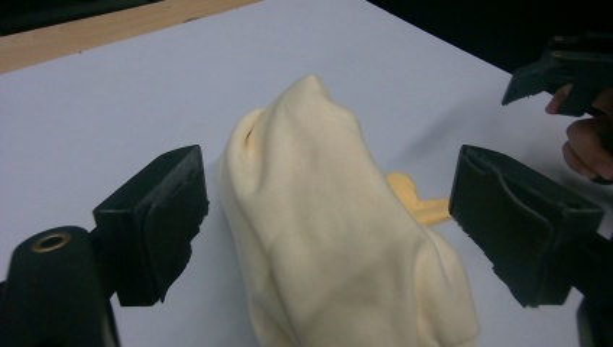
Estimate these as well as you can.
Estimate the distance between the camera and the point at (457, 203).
Around 3.7 inches.

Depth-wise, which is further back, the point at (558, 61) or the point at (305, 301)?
The point at (558, 61) is further away.

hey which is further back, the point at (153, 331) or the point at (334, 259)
Farther: the point at (153, 331)

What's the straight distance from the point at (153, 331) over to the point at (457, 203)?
I'd say 6.8 inches.

